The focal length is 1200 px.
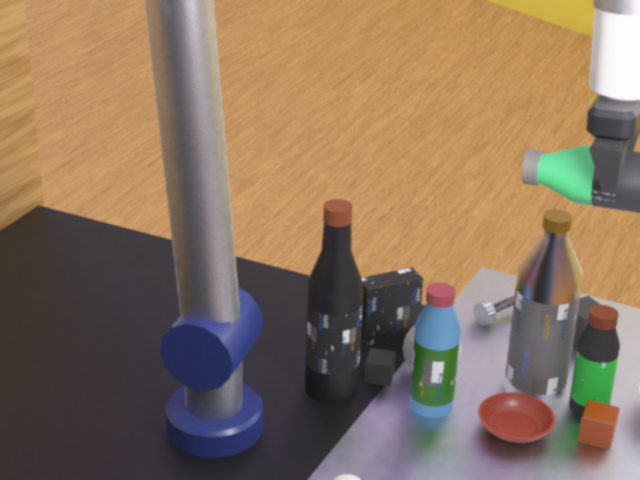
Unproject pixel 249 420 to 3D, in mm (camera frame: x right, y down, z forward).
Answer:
(-73, 186, 1235)

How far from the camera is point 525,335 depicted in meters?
1.29

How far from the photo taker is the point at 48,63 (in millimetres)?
4828

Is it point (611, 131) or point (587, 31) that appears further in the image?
point (587, 31)

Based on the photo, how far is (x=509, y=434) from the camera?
4.178ft

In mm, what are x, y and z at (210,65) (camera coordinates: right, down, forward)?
(-98, -155, 1067)

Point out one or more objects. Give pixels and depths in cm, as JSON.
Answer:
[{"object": "bottle", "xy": [595, 359], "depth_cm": 127.1}, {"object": "cube", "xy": [598, 424], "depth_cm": 125.0}]

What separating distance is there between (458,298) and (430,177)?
2.48 meters

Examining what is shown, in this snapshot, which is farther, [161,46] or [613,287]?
[613,287]

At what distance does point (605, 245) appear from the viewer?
359.8cm

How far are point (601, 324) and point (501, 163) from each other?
2.88 meters

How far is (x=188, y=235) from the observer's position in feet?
3.72

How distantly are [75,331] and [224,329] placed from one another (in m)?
0.33

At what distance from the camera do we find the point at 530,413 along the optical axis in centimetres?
130.3

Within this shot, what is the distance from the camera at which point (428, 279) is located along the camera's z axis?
339.5cm

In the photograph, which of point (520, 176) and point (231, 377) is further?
point (520, 176)

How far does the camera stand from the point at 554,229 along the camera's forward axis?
4.076 feet
